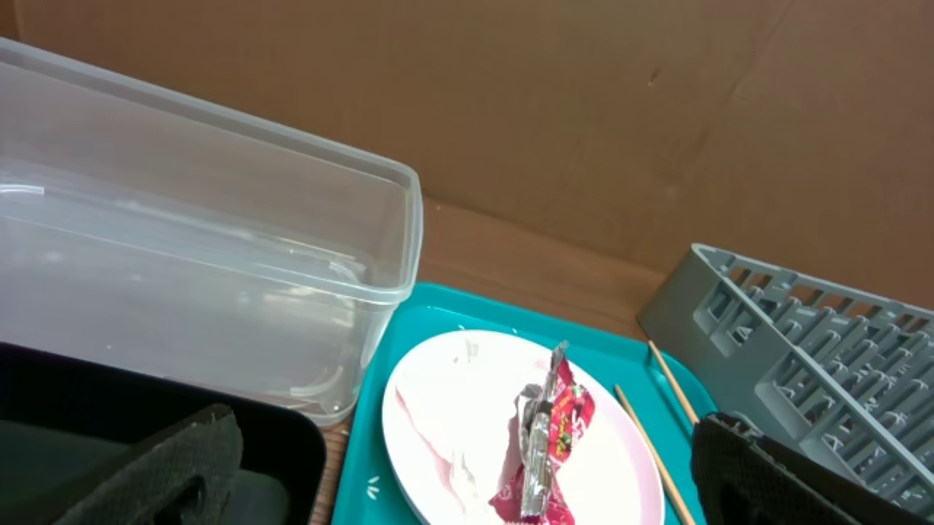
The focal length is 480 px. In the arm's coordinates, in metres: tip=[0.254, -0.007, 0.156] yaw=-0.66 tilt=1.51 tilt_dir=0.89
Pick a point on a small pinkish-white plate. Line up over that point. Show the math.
Small pinkish-white plate: pixel (610, 483)
Going straight down, the gripper lands: below the image
Error right in the image ≈ 0.160 m
Error up in the image ≈ 0.130 m
Image right, in the arm's axes = (cos(yaw), sin(yaw)) = (cos(-0.66), sin(-0.66)) = (0.790, -0.613)
Image up, in the arm's axes = (-sin(yaw), cos(yaw)) = (0.613, 0.790)
Move = error right · image right + error up · image up = 0.160 · (0.790, -0.613) + 0.130 · (0.613, 0.790) = (0.206, 0.005) m
New position = tip + move = (0.254, -0.007) + (0.206, 0.005) = (0.460, -0.002) m
Length of the move = √(0.206² + 0.005²) = 0.206 m
Lined up before moving (within 0.02 m)? 0.206 ≥ 0.02, so no
